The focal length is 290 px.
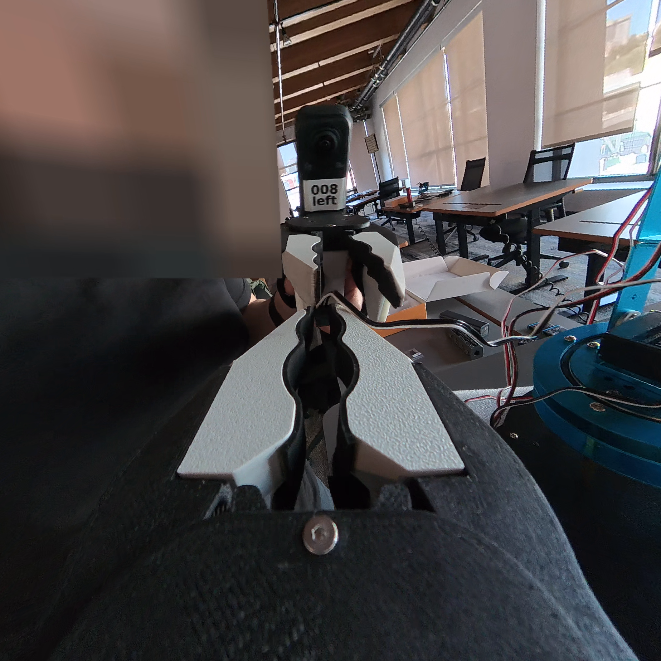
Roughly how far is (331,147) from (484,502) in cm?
25.6

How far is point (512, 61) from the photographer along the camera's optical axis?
12.722ft

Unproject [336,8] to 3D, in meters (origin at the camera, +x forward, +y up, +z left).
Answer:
(3.981, 4.368, -0.075)

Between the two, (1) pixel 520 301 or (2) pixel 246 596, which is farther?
(1) pixel 520 301

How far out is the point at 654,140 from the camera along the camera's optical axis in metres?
2.985

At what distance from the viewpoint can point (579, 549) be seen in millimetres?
166

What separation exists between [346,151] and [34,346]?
26.0 centimetres

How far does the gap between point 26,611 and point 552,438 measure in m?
0.368

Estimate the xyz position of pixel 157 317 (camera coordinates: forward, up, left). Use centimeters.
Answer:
(24.4, 1.0, 14.8)

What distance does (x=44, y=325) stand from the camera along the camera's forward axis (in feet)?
0.584

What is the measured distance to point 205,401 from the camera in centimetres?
8.1

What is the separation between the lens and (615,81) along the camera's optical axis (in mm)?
3043

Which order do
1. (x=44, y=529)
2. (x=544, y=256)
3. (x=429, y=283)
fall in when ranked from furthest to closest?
(x=544, y=256) > (x=429, y=283) > (x=44, y=529)

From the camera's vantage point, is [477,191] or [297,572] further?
[477,191]

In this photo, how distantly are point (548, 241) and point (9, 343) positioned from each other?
426.8 cm

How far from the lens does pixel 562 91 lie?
353.8 cm

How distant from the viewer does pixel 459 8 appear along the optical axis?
4432 millimetres

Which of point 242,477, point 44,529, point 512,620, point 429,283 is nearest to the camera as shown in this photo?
point 512,620

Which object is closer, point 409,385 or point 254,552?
point 254,552

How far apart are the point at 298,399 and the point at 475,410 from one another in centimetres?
24.8

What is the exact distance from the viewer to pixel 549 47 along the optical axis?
3509mm

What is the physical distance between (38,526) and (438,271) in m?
1.501

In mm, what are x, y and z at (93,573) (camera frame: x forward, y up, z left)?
(48, -41, 40)
